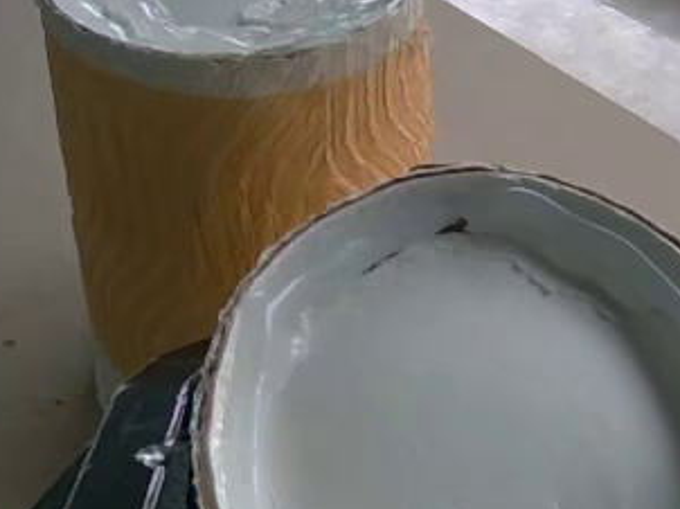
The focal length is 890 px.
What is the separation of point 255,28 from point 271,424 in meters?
0.06

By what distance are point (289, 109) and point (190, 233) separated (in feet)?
0.08

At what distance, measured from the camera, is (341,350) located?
3.15 inches

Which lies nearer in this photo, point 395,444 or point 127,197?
point 395,444

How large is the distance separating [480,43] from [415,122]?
0.13m

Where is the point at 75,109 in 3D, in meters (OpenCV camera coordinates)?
(-0.036, -0.020, 0.124)

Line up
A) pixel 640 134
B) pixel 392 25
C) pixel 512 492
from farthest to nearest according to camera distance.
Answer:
pixel 640 134 → pixel 392 25 → pixel 512 492

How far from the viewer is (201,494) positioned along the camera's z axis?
0.07m

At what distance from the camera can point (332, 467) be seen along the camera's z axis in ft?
0.24

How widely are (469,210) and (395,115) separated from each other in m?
0.04

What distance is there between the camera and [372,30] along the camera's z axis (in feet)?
0.38

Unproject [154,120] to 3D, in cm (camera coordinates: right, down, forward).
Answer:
(-2.4, -1.7, 11.6)

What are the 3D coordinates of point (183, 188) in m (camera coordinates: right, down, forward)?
(-0.021, -0.009, 0.121)

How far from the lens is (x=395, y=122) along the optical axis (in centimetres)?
12.5

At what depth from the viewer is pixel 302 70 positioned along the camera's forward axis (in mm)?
112

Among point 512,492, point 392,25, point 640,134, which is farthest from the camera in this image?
point 640,134

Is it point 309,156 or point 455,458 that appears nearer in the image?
point 455,458

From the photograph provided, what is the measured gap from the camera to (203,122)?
11.5cm

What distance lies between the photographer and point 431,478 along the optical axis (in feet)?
0.24

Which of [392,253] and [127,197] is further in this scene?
[127,197]

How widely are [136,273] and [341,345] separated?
0.196ft

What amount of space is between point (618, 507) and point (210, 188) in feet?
0.23

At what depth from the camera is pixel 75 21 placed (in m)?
0.12
